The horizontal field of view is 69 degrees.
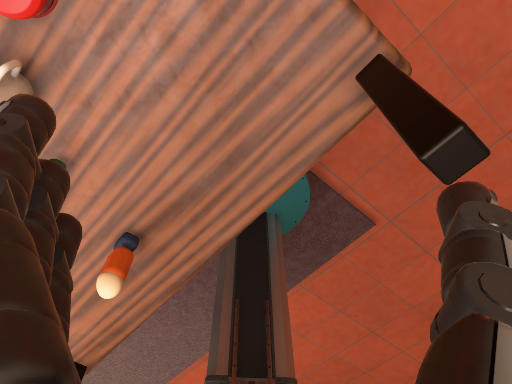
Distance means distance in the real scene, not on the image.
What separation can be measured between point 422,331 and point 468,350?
2.53 m

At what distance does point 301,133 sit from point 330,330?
1873 millimetres

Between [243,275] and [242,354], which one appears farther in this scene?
[243,275]

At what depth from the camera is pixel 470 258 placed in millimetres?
99

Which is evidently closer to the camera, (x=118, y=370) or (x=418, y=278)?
(x=418, y=278)

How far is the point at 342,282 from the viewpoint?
2030 mm

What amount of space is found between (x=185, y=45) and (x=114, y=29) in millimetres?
111

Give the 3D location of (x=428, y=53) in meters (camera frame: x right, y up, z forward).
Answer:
(0.637, 0.512, 1.378)

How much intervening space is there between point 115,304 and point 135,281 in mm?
102

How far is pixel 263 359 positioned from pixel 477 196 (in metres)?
0.91

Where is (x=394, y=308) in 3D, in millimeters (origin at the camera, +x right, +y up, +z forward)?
(798, -671, 2148)

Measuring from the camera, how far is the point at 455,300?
88 mm

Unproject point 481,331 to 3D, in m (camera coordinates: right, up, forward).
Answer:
(0.046, -0.028, 0.076)

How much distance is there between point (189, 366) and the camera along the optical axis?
2.41 meters

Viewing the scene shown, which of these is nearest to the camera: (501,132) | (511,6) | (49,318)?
(49,318)

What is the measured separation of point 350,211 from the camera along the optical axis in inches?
68.61

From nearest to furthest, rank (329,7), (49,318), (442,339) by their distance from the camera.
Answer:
1. (49,318)
2. (442,339)
3. (329,7)

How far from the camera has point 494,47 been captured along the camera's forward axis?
1368 millimetres

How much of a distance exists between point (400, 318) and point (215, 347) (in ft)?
5.25

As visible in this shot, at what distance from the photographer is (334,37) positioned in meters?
0.59

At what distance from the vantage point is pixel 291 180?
733mm

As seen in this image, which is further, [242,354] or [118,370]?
[118,370]

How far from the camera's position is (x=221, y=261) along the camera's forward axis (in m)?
1.24
